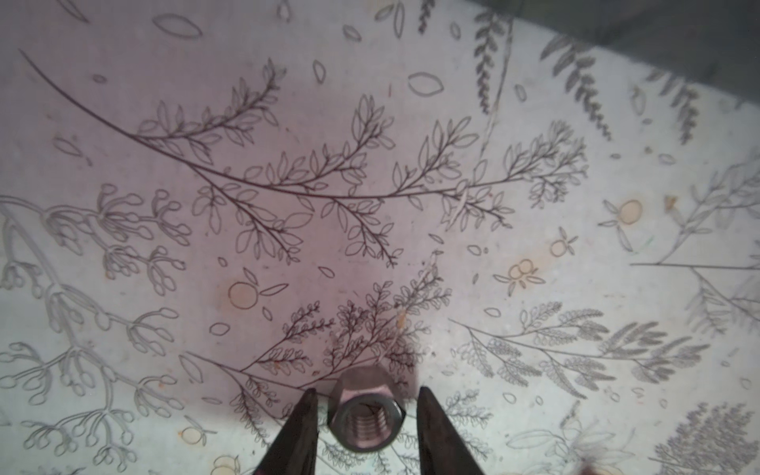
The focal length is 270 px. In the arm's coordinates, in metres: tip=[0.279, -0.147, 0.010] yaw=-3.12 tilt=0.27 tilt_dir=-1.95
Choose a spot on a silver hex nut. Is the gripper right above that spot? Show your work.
Silver hex nut: pixel (367, 414)
Going straight down, the gripper lands at: (366, 400)
Offset right in the picture ~ 0.000 m
Offset up in the picture ~ -0.005 m
Picture right, in the arm's axes = (cos(yaw), sin(yaw)) = (cos(-3.12), sin(-3.12)) = (-1.000, -0.022)
Picture up, in the arm's axes = (-sin(yaw), cos(yaw)) = (0.022, -1.000)
Move = offset right * picture right + offset up * picture up = 0.000 * (-1.000, -0.022) + (-0.005) * (0.022, -1.000) = (0.000, 0.005) m
Target = tip + move = (0.279, -0.147) + (0.000, 0.005) = (0.279, -0.142) m
Distance to move = sqrt(0.000**2 + 0.005**2) = 0.005 m
Lined up (within 0.02 m)? 0.005 < 0.02, so yes
